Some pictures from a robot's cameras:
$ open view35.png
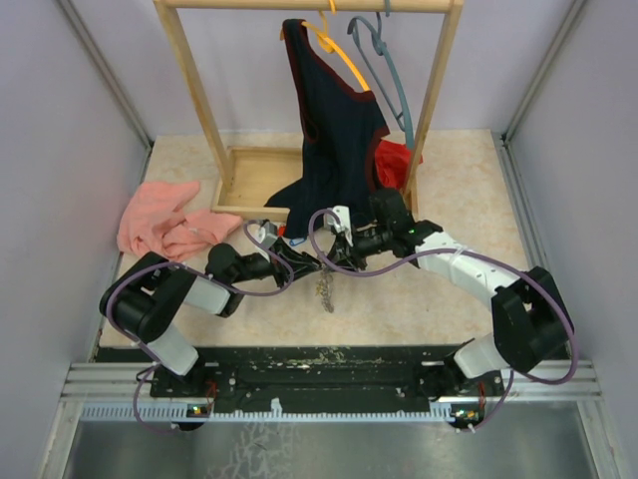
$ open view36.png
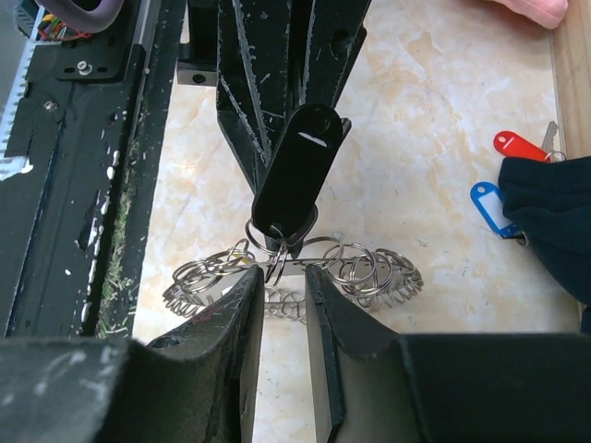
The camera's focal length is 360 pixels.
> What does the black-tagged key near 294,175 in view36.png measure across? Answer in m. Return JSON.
{"answer_m": 0.021}
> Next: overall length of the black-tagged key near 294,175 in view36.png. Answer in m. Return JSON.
{"answer_m": 0.052}
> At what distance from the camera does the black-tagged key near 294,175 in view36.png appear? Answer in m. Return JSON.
{"answer_m": 0.130}
